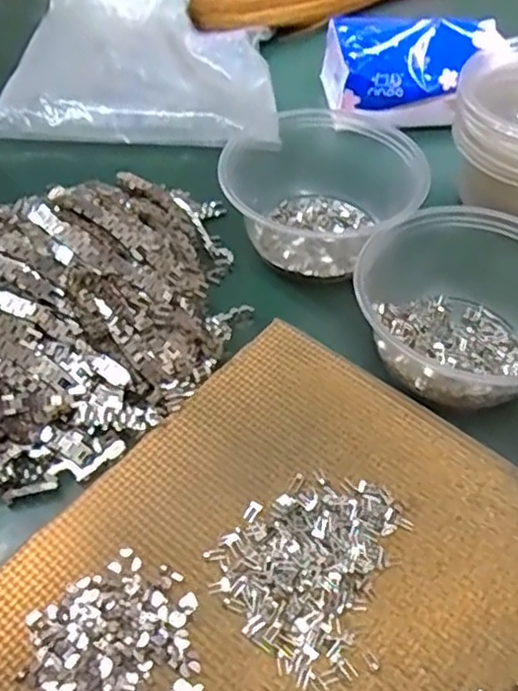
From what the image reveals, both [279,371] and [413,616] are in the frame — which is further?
[279,371]

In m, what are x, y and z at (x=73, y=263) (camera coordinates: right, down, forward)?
(-0.104, -0.046, 0.382)

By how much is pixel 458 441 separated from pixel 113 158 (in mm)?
370

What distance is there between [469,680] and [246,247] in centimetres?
31.2

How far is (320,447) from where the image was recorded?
371 millimetres

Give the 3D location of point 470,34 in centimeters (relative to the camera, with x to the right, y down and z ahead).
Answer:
(17.0, -24.9, 54.8)

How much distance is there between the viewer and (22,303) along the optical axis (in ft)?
1.21

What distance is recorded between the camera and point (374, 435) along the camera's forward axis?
14.87 inches

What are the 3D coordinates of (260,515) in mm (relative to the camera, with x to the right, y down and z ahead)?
(1, 87, 341)

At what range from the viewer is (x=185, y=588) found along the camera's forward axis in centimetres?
31.6

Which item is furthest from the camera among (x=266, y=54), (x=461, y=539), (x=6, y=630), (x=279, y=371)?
(x=266, y=54)

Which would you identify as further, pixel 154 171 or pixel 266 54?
pixel 266 54

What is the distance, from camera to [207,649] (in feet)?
0.98

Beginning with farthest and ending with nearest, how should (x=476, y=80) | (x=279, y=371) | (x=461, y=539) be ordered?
(x=476, y=80) > (x=279, y=371) > (x=461, y=539)

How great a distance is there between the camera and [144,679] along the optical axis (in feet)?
0.94

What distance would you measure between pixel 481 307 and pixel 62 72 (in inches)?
15.75

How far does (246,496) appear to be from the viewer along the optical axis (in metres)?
0.35

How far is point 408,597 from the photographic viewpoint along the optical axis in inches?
12.49

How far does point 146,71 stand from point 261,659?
481 mm

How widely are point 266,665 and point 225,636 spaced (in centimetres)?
2.3

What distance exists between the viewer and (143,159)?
1.849 ft

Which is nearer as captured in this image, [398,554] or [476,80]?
[398,554]

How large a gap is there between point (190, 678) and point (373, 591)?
0.09 m
